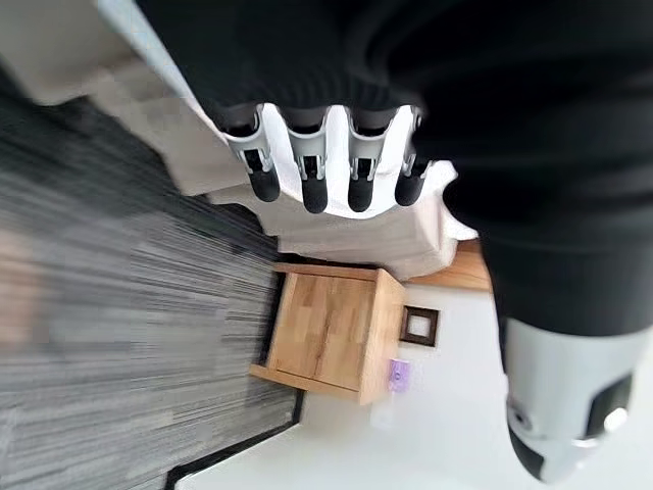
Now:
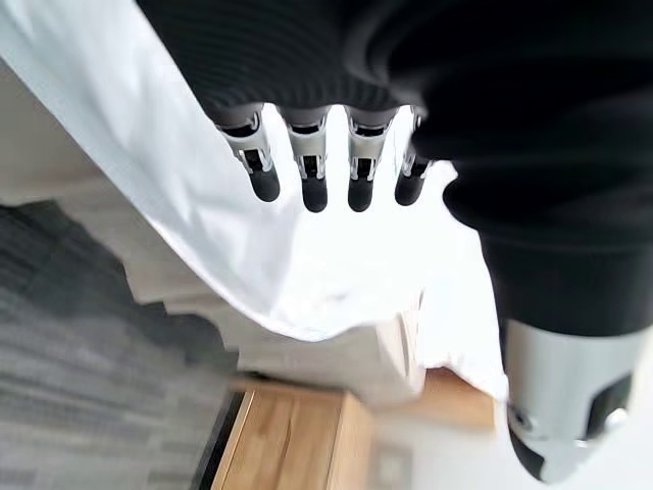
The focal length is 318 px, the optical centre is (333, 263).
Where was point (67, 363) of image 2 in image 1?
[134, 256]
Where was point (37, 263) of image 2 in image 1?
[79, 165]
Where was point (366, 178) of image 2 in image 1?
on the gripper
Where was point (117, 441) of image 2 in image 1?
[191, 315]
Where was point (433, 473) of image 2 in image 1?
[456, 328]
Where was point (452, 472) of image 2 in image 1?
[474, 326]
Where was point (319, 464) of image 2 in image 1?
[359, 325]
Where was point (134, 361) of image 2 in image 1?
[188, 251]
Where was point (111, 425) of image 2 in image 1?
[183, 303]
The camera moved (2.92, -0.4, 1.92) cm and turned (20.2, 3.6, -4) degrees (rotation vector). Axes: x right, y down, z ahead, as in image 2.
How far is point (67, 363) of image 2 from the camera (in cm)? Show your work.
In image 1: (134, 256)
Lens distortion: small
Corrected for the turn = (134, 256) rotated by (-20.2, -3.6, 4) degrees = (91, 358)
Shift in x = 91 - 67 = 24 px
Pixels from centre = 91 - 333 = -242 px
Depth = (focal length * move right - pixels from centre * move ahead) / shift = (318 * 2.92 - (-242) * 1.92) / 24 = (928.56 - (-464.64)) / 24 = 1393.2 / 24 = 58.1 cm
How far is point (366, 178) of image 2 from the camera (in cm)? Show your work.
In image 1: it moves with the camera, so can't triangulate
Depth by eye ≈ 16.6 cm
